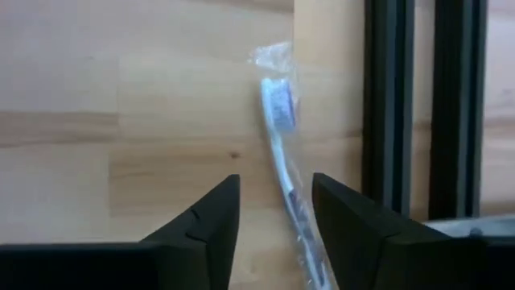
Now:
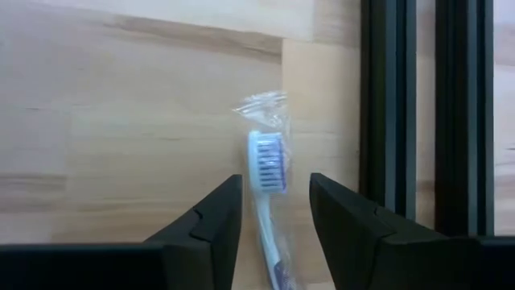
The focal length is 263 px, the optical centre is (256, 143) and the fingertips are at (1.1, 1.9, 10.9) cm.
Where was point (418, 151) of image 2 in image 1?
[416, 96]
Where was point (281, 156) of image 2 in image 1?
[290, 99]
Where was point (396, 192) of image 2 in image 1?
[394, 139]
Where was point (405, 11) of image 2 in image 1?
out of view
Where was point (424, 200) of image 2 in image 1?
[420, 138]
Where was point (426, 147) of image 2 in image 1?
[424, 91]
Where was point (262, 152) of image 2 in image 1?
[274, 95]
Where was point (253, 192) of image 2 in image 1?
[268, 131]
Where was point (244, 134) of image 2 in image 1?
[258, 81]
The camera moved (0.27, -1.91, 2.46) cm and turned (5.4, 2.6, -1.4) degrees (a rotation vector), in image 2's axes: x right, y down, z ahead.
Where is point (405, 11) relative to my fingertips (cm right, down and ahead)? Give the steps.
Same point in image 1: out of view, so can't triangulate
Depth ≈ 14.4 cm
Right of the camera ≈ 8.3 cm
Down from the camera ≈ -7.3 cm
From the fingertips = (right, down, depth) - fingertips = (8.3, -7.3, 14.4) - (1.1, 1.9, 10.9) = (7.2, -9.2, 3.5) cm
If I closed now, would that point be between the fingertips? no
